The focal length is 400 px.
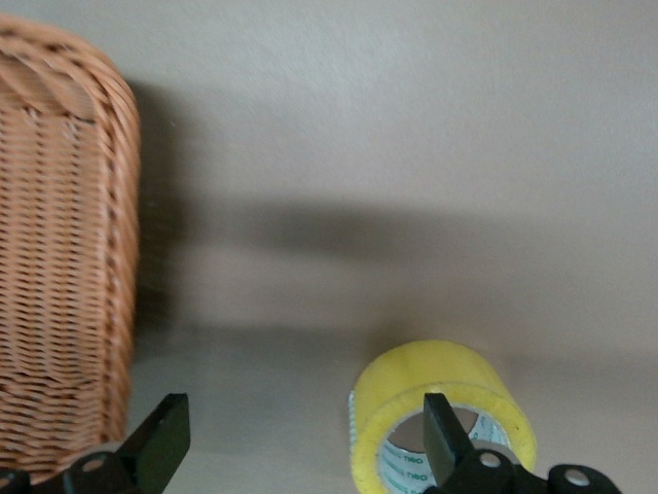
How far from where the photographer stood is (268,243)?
245 millimetres

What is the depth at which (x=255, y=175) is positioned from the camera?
0.233 metres

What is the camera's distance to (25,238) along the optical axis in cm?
24.2

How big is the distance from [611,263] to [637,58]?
11.8 cm

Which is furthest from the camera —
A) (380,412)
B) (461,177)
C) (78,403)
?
(78,403)

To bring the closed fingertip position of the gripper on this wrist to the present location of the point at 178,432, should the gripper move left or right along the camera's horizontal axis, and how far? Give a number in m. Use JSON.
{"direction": "left", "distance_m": 0.044}

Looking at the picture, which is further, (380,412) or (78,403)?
(78,403)

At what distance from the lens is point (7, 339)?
0.259 meters

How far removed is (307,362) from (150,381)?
108mm

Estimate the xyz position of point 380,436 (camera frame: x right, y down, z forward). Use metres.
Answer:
(0.026, 0.099, 0.213)

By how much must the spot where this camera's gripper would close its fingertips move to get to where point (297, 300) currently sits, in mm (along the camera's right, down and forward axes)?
(-12, -31, 91)

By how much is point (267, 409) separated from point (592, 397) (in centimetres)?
22.4

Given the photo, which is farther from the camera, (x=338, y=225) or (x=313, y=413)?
(x=313, y=413)

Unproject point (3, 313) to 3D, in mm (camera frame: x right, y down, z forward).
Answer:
(-211, 40, 254)

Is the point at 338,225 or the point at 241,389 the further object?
the point at 241,389

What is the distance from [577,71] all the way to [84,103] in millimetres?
262

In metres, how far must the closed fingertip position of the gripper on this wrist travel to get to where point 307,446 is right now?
0.143

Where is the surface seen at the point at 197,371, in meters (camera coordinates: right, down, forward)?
(-0.090, 0.080, 0.267)

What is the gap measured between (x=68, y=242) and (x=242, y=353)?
0.417 feet

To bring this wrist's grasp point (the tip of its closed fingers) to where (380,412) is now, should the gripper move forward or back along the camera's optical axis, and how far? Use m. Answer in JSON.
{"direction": "forward", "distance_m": 0.047}

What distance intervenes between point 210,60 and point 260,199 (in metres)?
0.080

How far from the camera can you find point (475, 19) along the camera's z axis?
0.699ft

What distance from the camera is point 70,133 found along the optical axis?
22.3 cm

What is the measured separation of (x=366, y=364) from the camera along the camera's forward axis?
26.7 centimetres

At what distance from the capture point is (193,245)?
243 millimetres

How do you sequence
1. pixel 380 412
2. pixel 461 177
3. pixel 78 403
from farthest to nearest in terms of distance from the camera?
pixel 78 403, pixel 461 177, pixel 380 412

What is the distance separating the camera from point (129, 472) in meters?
0.110
